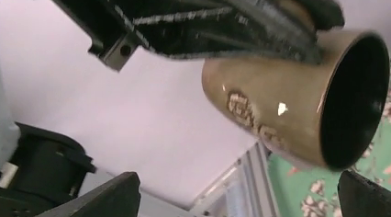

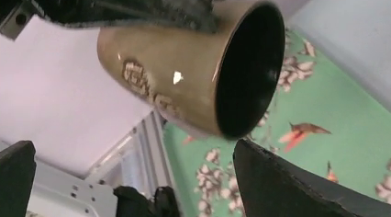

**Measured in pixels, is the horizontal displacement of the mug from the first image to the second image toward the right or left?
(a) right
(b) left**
b

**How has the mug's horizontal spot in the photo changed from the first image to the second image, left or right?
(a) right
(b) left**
b

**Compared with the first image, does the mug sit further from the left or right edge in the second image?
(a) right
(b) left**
a

